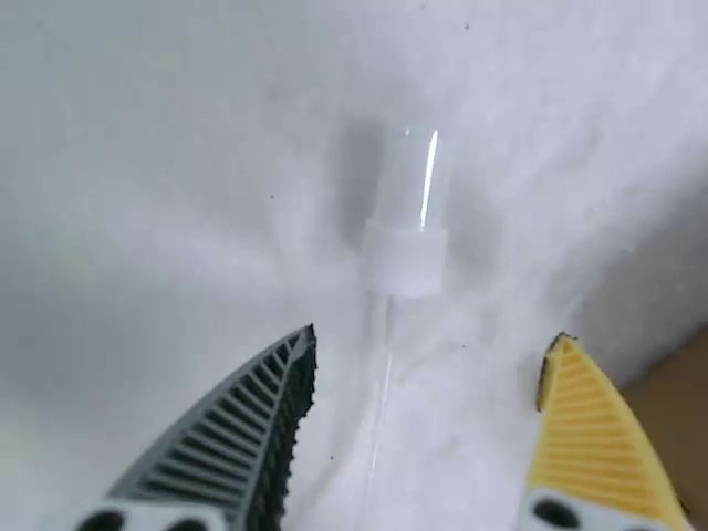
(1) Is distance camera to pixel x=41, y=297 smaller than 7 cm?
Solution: No.
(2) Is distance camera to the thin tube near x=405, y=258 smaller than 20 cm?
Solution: Yes.
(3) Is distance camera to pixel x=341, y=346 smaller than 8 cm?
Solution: No.
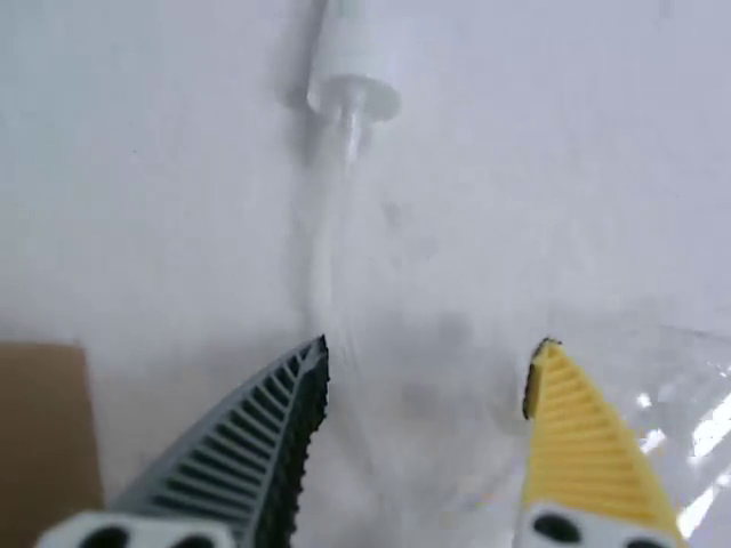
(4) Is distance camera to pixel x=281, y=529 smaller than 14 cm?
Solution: Yes.
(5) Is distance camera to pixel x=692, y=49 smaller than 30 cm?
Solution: Yes.
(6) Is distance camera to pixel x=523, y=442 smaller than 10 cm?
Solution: No.
